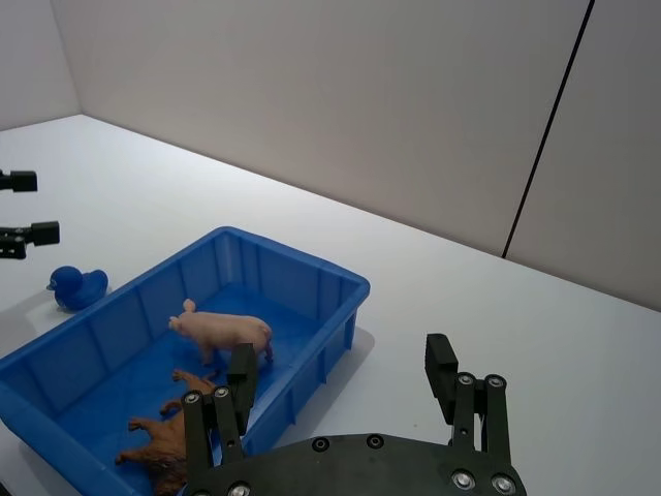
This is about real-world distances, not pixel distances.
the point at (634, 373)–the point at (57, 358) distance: 0.503 m.
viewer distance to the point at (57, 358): 0.304 m.
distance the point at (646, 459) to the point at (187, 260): 0.419 m.
